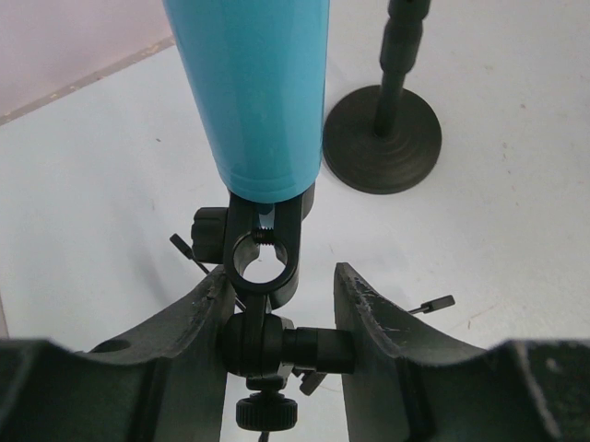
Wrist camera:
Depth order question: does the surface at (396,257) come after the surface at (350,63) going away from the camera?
no
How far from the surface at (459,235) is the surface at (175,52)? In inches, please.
~13.9 inches
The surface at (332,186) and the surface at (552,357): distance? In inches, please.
~13.3 inches
